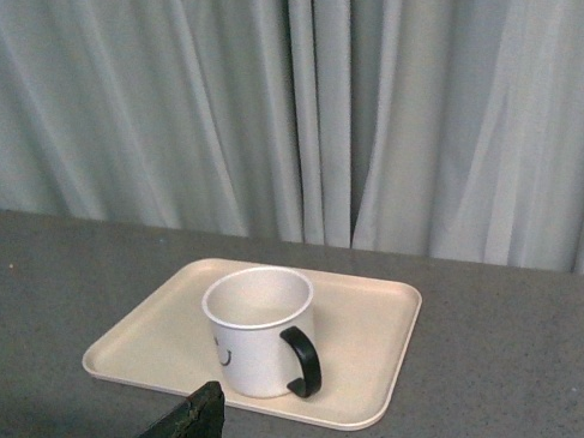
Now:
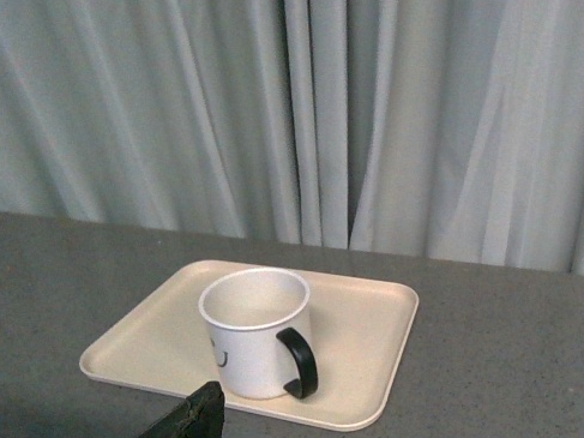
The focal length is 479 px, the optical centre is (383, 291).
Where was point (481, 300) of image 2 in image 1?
[484, 300]
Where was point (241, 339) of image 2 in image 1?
[245, 337]
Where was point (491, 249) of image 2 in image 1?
[493, 248]
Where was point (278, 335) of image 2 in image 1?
[282, 334]
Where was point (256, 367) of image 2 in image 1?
[259, 366]
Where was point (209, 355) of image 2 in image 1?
[212, 354]
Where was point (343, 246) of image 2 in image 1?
[346, 245]
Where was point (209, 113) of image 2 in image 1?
[212, 111]
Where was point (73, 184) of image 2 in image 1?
[76, 182]
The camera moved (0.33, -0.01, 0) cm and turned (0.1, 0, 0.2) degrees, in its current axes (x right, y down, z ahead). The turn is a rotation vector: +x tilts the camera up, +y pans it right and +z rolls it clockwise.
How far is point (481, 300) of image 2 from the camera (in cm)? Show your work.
In image 1: (484, 300)
Lens distortion: small
Corrected for the turn = (484, 300) rotated by (-0.1, 0, -0.2) degrees = (484, 300)
Shift in x = 484 - 481 = 3 px, too small to triangulate
Depth by eye ~ 56.6 cm
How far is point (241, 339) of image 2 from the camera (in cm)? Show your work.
In image 1: (245, 337)
Lens distortion: small
Corrected for the turn = (245, 337) rotated by (-0.1, 0, -0.2) degrees = (245, 338)
Shift in x = 245 - 241 = 4 px, too small to triangulate
Depth by eye ~ 37.8 cm
